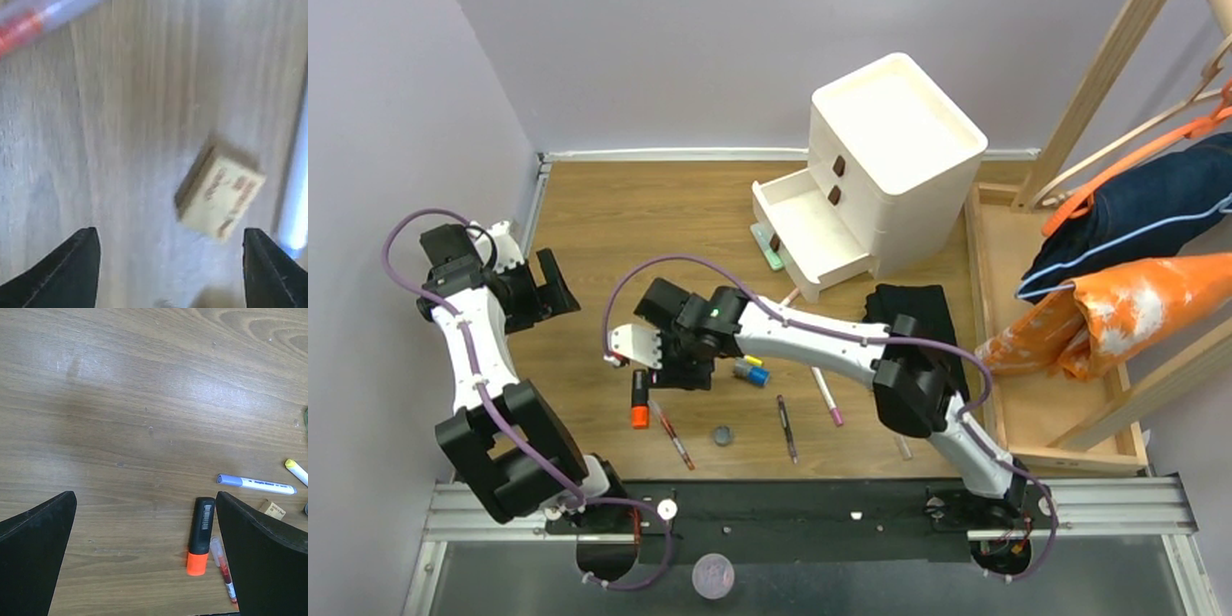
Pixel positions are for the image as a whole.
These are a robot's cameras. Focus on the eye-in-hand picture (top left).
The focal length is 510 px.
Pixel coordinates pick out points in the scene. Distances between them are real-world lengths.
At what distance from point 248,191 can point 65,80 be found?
0.273 feet

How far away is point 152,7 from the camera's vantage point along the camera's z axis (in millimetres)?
185

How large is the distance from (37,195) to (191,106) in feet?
0.232

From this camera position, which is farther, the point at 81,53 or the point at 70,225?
the point at 70,225

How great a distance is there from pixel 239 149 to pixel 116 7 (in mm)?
72

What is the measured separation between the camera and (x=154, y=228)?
0.705ft

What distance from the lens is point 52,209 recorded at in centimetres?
21.0

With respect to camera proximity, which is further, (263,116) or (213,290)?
(213,290)

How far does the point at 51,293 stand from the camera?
99 mm

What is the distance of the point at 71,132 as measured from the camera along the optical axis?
20.0 cm

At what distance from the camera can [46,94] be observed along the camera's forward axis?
195 mm

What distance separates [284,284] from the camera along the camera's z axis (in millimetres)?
97

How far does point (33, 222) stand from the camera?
0.696 feet

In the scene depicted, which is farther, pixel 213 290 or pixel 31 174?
pixel 213 290

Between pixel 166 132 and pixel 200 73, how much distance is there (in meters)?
0.026

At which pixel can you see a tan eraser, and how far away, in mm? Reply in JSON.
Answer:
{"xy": [219, 192], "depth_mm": 205}

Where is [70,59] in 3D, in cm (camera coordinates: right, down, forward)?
(-3.0, -3.4, 19.1)

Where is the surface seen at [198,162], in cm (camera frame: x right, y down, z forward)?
(1.8, 0.3, 20.6)
